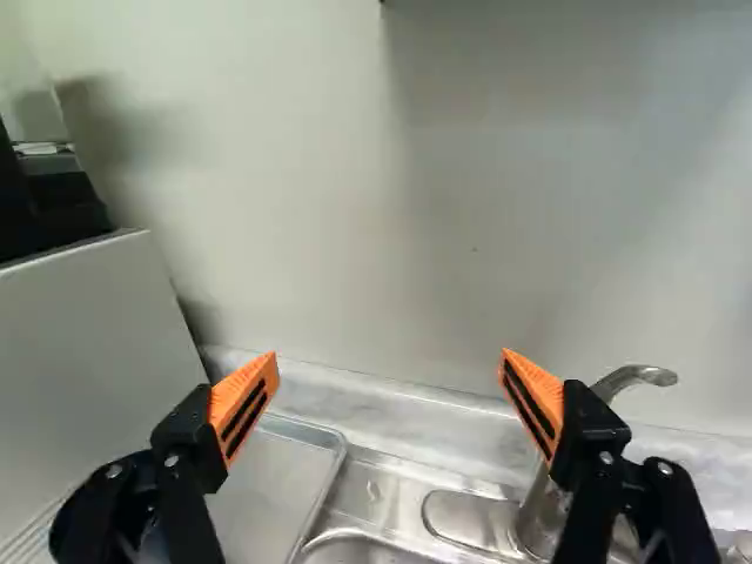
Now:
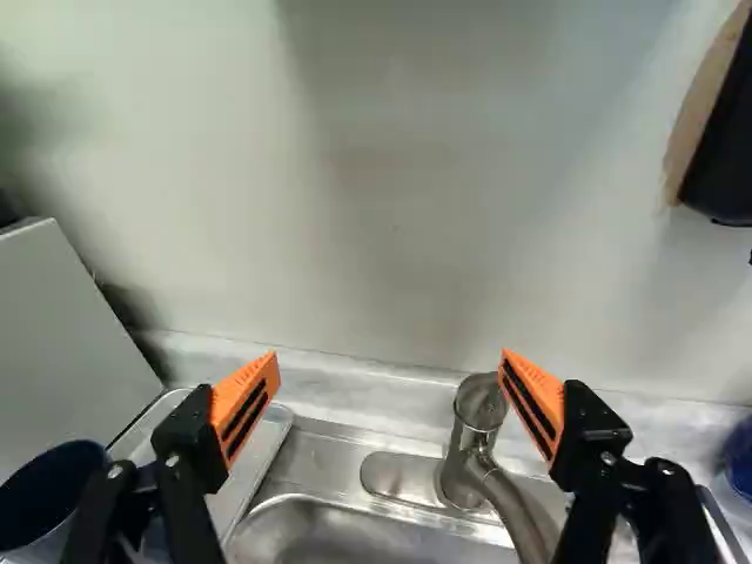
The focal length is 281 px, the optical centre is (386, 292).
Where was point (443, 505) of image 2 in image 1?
[519, 555]
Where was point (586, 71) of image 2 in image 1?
[688, 100]
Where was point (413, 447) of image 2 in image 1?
[477, 487]
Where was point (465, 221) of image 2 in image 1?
[552, 243]
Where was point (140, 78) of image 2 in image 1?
[247, 109]
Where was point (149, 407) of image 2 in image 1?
hidden
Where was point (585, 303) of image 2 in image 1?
[680, 333]
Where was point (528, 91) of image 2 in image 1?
[628, 118]
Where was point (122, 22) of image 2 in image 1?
[238, 59]
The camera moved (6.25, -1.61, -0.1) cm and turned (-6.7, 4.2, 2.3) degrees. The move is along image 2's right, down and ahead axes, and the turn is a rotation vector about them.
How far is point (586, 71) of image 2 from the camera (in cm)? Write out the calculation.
Match in image 1: (688, 100)
Lens distortion: too large to triangulate
Estimated depth ≈ 20.5 cm
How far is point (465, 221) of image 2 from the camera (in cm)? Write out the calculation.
Match in image 1: (552, 243)
Lens distortion: small
Without the rotation = (552, 243) rotated by (6.7, -4.2, -2.3) degrees = (527, 205)
Parallax in x = 527 − 465 = 62 px
Pixels from centre = 527 − 386 = 141 px
Depth = (focal length × move right − pixels from centre × move ahead) / parallax = (281 × 6.25 − 141 × (-0.1)) / 62 = (1756.25 − (-14.1)) / 62 = 1770.35 / 62 = 28.6 cm
